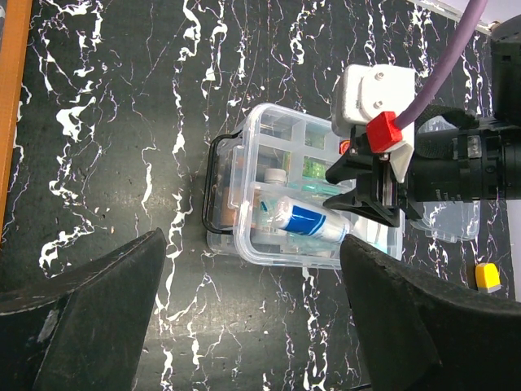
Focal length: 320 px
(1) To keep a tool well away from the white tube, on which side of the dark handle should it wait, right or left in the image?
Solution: left
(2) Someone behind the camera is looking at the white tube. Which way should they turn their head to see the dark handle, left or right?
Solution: left
